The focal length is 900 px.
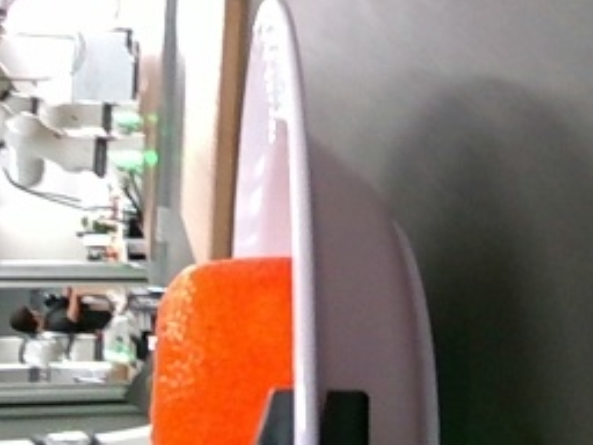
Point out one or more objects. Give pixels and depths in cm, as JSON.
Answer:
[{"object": "plate", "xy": [357, 253], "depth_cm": 17.9}, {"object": "orange", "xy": [225, 367], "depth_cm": 19.5}]

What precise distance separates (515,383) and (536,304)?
2.0 cm

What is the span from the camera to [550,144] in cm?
18.1

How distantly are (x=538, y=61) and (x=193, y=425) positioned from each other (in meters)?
0.106

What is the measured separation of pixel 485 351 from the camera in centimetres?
21.2

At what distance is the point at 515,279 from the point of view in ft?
0.640

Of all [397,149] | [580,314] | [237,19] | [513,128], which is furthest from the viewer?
[237,19]

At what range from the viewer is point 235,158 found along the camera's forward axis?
65.2 cm

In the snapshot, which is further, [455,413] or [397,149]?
[397,149]

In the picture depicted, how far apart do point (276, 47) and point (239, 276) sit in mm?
63

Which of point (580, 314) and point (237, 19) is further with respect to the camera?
point (237, 19)

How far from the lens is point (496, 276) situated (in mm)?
205

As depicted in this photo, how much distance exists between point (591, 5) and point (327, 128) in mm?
211

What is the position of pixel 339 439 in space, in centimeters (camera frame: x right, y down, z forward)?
(0.7, 3.4, 14.4)

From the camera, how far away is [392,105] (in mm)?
284

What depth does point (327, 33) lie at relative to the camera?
1.233 ft

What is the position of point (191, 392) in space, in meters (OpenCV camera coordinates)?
(-0.022, 0.036, 0.196)

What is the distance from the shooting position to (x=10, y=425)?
1.285m
